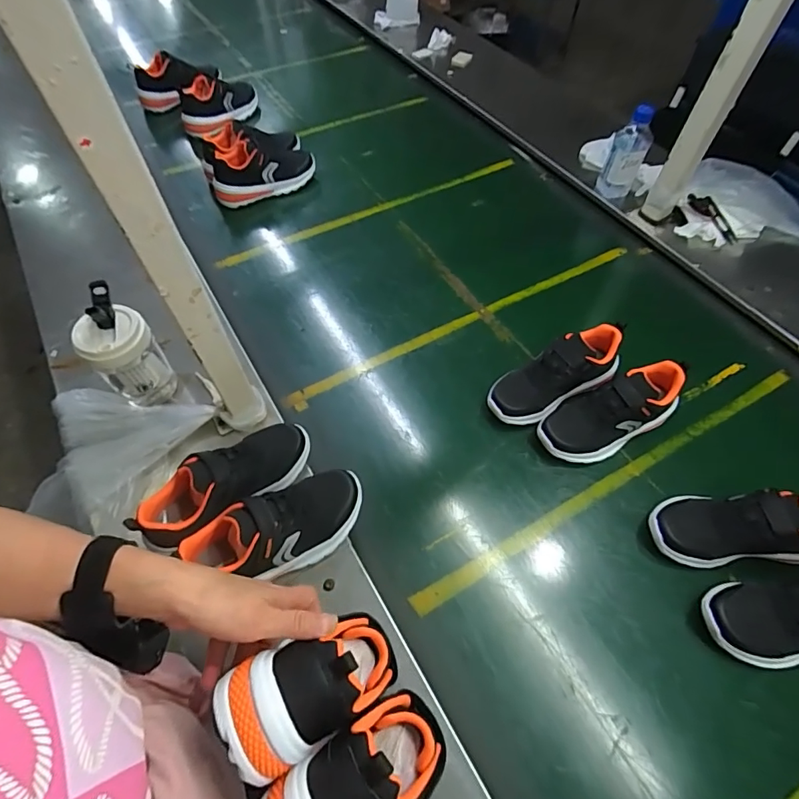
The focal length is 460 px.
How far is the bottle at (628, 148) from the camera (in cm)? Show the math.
Edge pixels: (649, 104), (605, 199)
Real span across the line of sight ≈ 20.7 cm
Span in the image = √((649 − 605)² + (199 − 104)²) = 105 px
Depth = focal length × real span ÷ span in the image = 460 × 20.7 ÷ 105 = 90.7 cm
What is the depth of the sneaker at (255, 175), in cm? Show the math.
Edge pixels: (208, 163), (315, 163)
Real span across the line of sight ≈ 23.0 cm
Span in the image = 315 − 208 = 107 px
Depth = focal length × real span ÷ span in the image = 460 × 23.0 ÷ 107 = 98.9 cm
